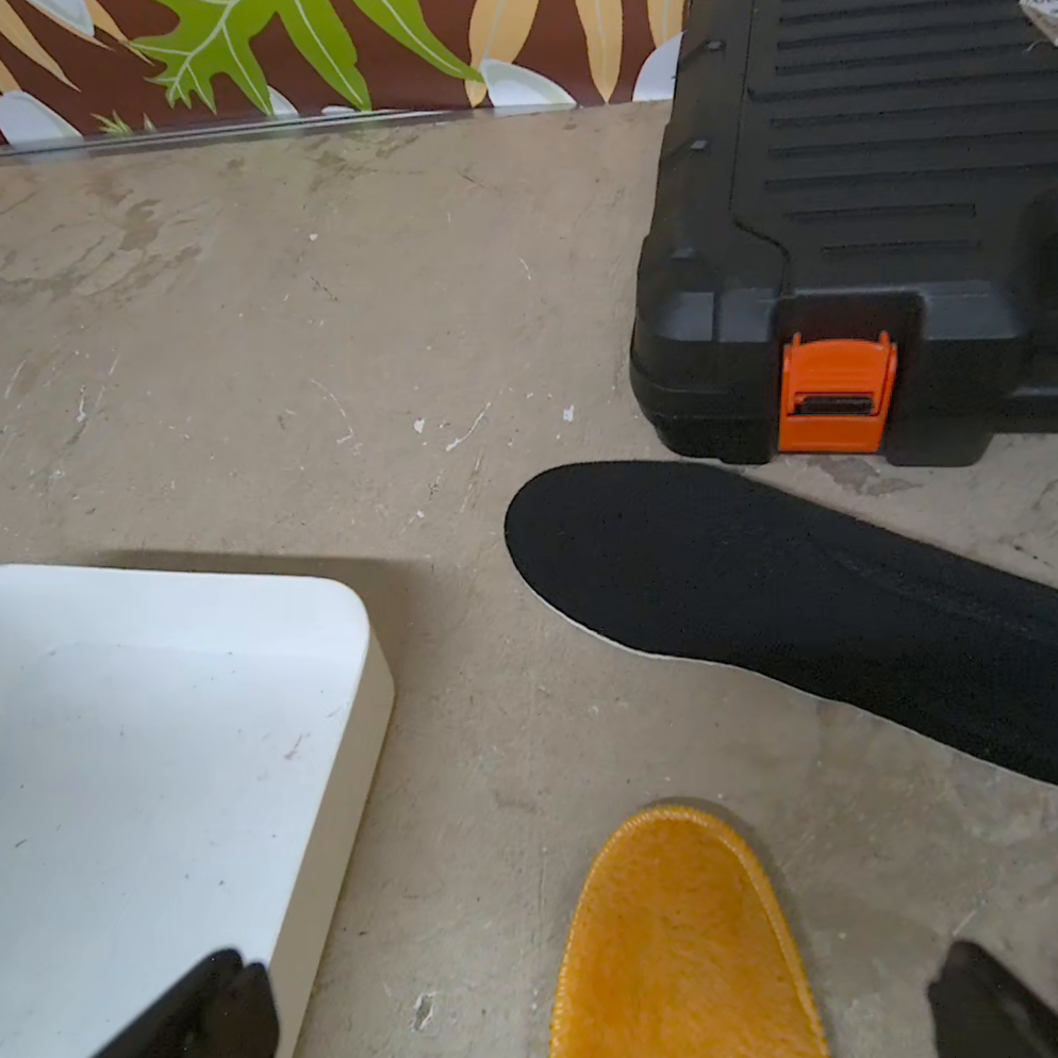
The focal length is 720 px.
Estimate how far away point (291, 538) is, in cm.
31.8
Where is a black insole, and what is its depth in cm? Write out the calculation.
Location: (694, 564)
Opposite edges: (825, 698), (879, 528)
Span in pixels = sqrt((879 - 825)^2 + (698 - 528)^2) = 178 px
True span ≈ 6.4 cm
Distance = focal length * true span / span in pixels = 720 * 6.4 / 178 = 25.9 cm
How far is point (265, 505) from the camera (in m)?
0.33
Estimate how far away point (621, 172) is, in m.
0.40
